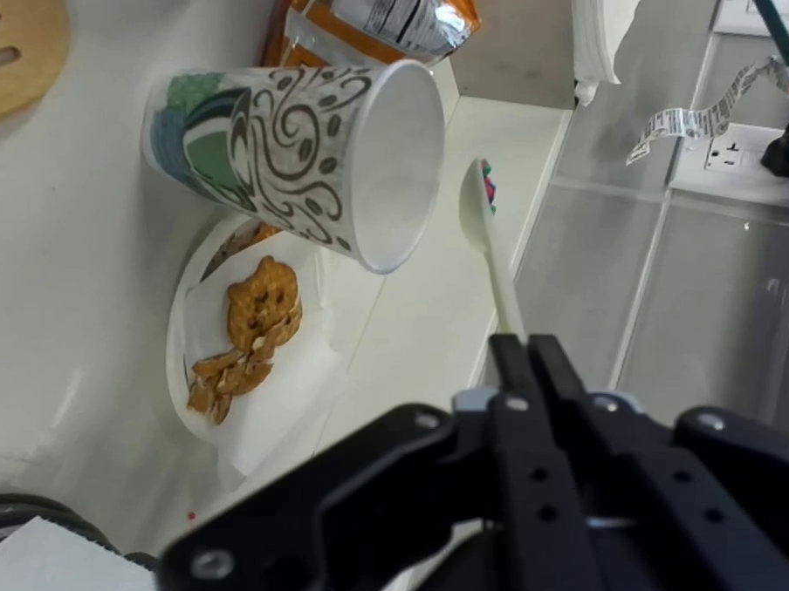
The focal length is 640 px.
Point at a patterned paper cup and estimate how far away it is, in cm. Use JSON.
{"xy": [305, 145], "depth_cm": 23.8}
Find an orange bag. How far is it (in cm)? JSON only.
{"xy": [325, 31], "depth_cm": 32.5}
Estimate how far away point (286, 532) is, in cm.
9.2
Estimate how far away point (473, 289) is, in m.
0.53
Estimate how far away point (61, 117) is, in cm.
24.3
